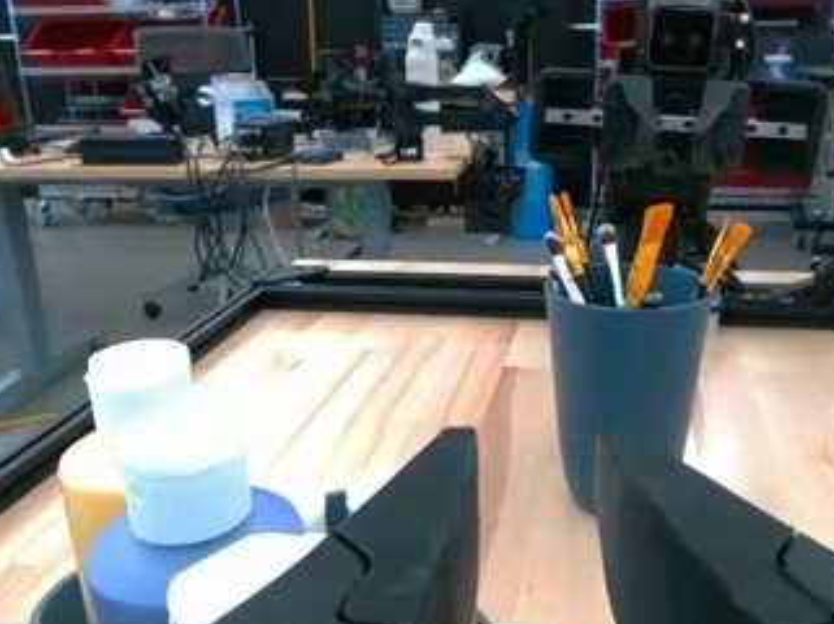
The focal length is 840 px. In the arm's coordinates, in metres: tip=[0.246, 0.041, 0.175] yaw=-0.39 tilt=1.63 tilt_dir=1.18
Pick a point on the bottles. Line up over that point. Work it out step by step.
Bottles: pixel (175, 464)
Spot straight below the gripper: below the image
Gap right in the image ≈ -0.089 m
Gap up in the image ≈ 0.105 m
Image right, in the arm's axes = (cos(yaw), sin(yaw)) = (cos(-0.39), sin(-0.39)) = (0.925, -0.380)
Image up, in the arm's axes = (-sin(yaw), cos(yaw)) = (0.380, 0.925)
Move = gap right × image right + gap up × image up = -0.089 × (0.925, -0.380) + 0.105 × (0.380, 0.925) = (-0.042, 0.131) m
Target = tip + move = (0.246, 0.041) + (-0.042, 0.131) = (0.204, 0.172) m
Distance to move = √((-0.042)² + 0.131²) = 0.138 m
Lined up before the move (within 0.02 m)? 0.138 ≥ 0.02, so no
